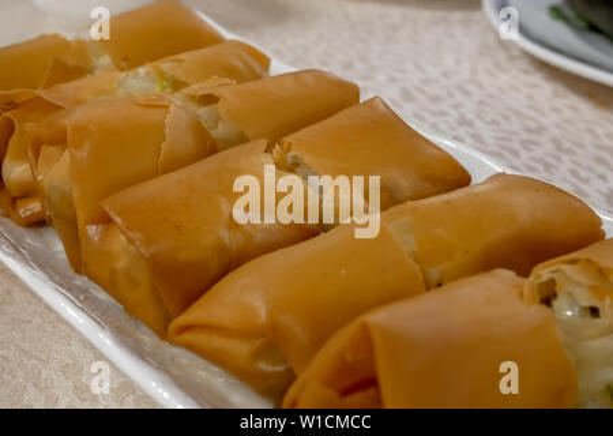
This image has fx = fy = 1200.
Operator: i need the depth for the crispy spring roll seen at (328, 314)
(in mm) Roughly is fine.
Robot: Depth: 274 millimeters.
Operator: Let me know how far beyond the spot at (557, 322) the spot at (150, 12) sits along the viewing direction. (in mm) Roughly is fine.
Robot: Around 134 millimeters, I think.
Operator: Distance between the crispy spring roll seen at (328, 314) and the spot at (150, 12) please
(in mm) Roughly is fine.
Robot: Around 170 millimeters.
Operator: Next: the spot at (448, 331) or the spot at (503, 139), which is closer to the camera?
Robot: The closer one is the spot at (448, 331).
